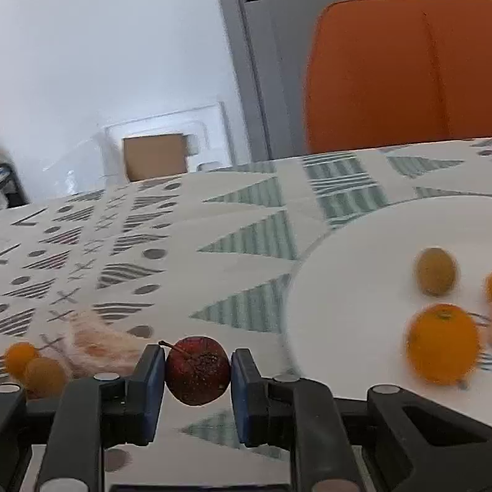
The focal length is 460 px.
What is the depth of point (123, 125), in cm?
171.9
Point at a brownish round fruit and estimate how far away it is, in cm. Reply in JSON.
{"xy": [44, 378], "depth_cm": 24.6}
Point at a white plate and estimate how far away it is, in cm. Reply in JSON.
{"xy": [351, 303], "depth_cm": 24.4}
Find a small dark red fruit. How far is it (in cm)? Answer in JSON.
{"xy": [196, 373], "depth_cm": 12.3}
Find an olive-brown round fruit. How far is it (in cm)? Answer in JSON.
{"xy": [434, 266], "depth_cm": 24.1}
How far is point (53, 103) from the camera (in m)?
1.713
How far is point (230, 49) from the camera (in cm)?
152.7
